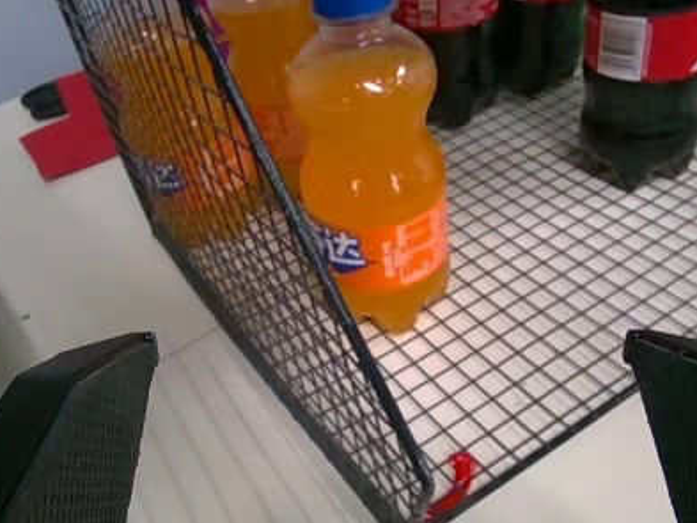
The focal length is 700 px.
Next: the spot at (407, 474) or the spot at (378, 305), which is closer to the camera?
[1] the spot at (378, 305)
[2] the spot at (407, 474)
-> [2]
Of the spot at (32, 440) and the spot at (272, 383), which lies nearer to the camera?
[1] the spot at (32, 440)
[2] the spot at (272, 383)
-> [1]
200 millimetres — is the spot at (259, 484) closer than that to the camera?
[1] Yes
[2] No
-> [2]
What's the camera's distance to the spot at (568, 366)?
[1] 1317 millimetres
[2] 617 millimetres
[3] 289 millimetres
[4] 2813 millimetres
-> [3]
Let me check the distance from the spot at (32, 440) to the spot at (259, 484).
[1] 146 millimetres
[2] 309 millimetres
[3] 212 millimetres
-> [3]
